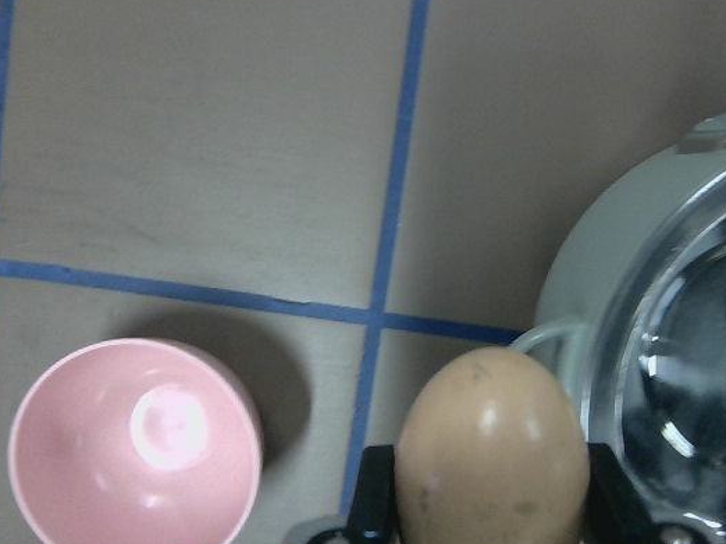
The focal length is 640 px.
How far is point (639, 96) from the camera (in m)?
0.38
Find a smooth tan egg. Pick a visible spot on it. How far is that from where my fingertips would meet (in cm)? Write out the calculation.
Where the fingertips would meet: at (484, 482), depth: about 16.0 cm
Smooth tan egg: at (490, 457), depth: about 12.4 cm
Forward = object depth - fingertip depth = 12.4 - 16.0 = -3.6 cm
Right of the fingertips: about -0.2 cm
Down from the fingertips: about -1.8 cm
Straight-line distance = sqrt(forward^2 + right^2 + down^2) = sqrt((-3.6)^2 + (-0.2)^2 + (-1.8)^2) = 4.0 cm
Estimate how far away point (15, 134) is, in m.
0.38
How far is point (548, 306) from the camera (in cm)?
32.6
